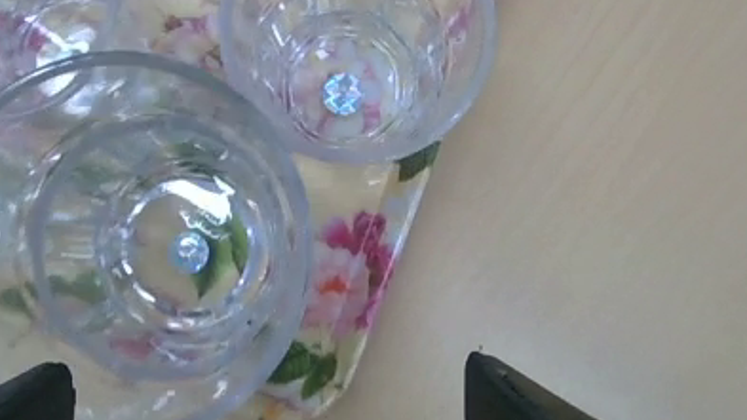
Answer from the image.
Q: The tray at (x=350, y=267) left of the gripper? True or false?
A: false
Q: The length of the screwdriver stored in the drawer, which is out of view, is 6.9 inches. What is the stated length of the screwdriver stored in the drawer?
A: The stated length of the screwdriver is 6.9 inches.
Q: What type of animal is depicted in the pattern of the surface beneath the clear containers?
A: The pattern depicts flowers and leaves rather than an animal.
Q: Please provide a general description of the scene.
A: Clear, round containers rest on a tray decorated with pink flowers and green leaves, and small sparkling objects can be seen within the outlines of two of them. The tray lies on a pale, wood-toned surface. Dark gripper fingertips appear at the bottom of the view.
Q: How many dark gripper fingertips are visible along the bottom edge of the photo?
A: Two fingertips.
